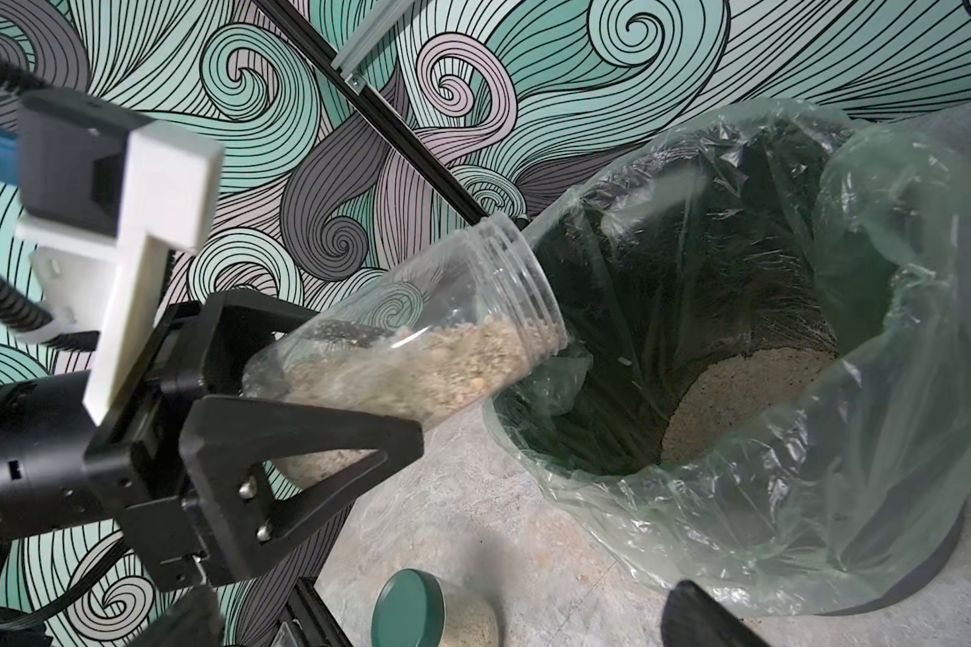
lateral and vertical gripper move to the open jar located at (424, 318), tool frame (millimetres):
left: 4, up: 22
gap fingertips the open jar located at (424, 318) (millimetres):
99
